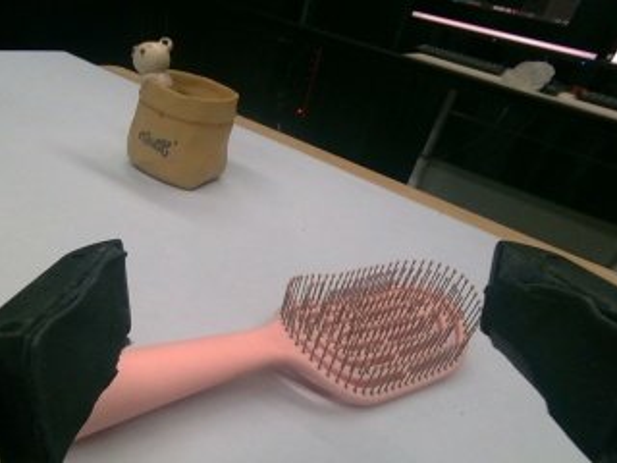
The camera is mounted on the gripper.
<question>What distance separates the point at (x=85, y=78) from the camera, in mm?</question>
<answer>Around 528 mm.</answer>
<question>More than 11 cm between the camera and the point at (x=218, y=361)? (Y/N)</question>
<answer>Y</answer>
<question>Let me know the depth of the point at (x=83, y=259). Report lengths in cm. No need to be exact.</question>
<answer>It's 8 cm away.</answer>
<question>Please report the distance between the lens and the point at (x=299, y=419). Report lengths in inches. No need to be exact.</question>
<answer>Estimated at 7 in.</answer>
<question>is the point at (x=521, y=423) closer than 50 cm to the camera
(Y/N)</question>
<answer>Y</answer>
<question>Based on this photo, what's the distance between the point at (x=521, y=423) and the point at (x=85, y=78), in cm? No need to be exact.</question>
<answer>Somewhere around 59 cm.</answer>
